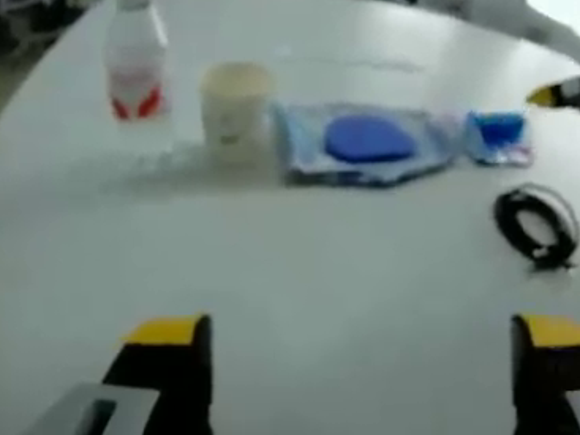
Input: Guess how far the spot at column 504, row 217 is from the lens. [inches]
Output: 11.8in.
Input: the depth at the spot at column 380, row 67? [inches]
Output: 21.1in.
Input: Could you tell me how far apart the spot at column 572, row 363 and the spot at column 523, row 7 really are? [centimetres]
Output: 195.9cm.
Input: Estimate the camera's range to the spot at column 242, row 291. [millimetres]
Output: 230mm.
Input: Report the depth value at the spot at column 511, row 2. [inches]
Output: 45.9in.
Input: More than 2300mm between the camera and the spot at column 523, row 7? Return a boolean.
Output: False
